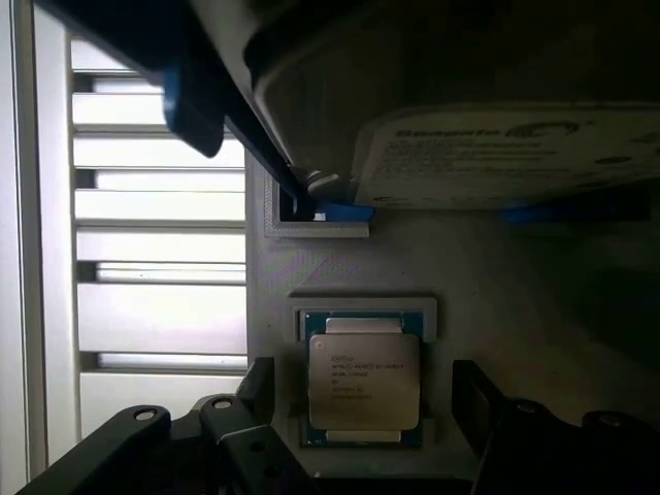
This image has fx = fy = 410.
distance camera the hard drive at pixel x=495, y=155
Roughly 6.3 cm.
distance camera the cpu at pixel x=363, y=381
Roughly 15.3 cm.
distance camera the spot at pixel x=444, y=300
Roughly 16.4 cm.
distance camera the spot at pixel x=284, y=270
Roughly 16.5 cm.
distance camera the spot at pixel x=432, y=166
Roughly 7.2 cm.
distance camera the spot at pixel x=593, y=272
Roughly 16.2 cm.
